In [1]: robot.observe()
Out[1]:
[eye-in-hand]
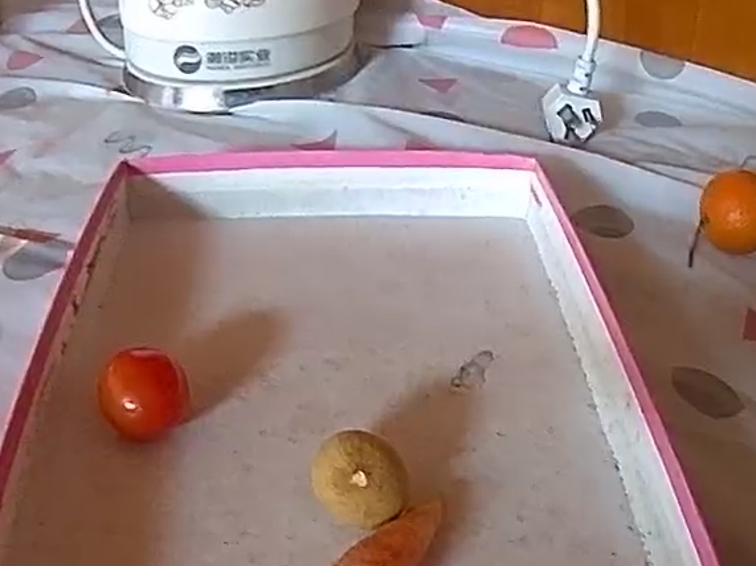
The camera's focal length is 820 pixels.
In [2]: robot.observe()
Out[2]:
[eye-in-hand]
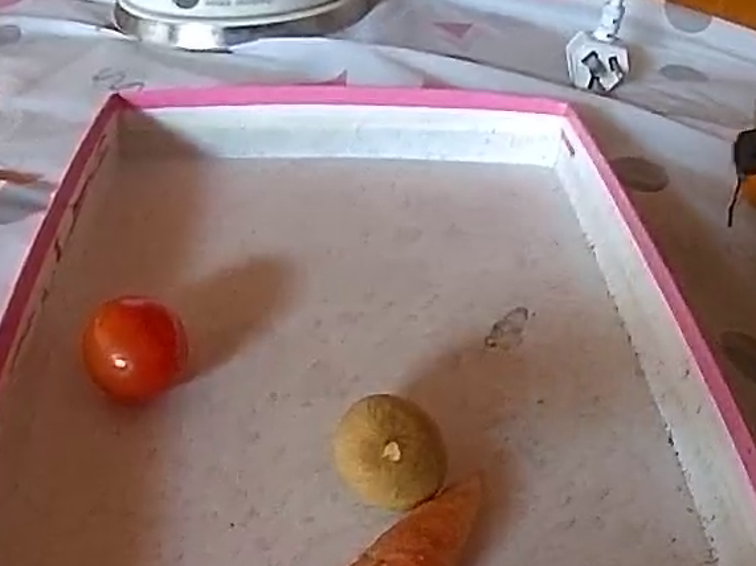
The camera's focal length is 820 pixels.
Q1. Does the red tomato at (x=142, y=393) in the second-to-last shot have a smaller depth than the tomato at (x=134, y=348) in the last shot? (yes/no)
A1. No

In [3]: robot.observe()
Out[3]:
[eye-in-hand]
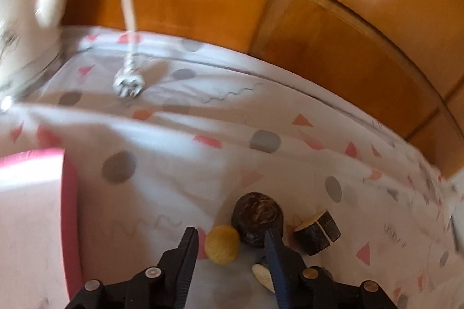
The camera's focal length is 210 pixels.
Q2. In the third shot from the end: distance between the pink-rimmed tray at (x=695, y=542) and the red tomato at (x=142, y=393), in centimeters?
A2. 16.4

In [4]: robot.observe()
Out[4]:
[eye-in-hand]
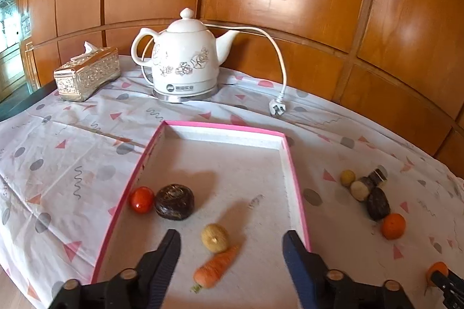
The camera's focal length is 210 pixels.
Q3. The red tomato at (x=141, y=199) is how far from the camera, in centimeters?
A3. 20.1

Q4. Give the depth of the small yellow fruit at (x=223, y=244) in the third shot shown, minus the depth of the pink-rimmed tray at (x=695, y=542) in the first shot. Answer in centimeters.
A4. -7.4

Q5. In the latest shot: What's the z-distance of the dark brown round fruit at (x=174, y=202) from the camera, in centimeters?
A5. 20.3

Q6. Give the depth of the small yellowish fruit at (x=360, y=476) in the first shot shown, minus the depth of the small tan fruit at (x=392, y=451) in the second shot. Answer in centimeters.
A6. 3.2

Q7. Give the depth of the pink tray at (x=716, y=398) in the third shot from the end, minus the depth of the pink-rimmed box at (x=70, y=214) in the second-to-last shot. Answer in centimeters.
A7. 10.2

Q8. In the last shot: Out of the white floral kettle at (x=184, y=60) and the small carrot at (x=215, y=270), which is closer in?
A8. small carrot

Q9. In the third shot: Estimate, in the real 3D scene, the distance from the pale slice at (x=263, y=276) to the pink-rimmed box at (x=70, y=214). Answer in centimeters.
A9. 14.2

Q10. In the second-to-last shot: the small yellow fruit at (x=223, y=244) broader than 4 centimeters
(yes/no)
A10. No

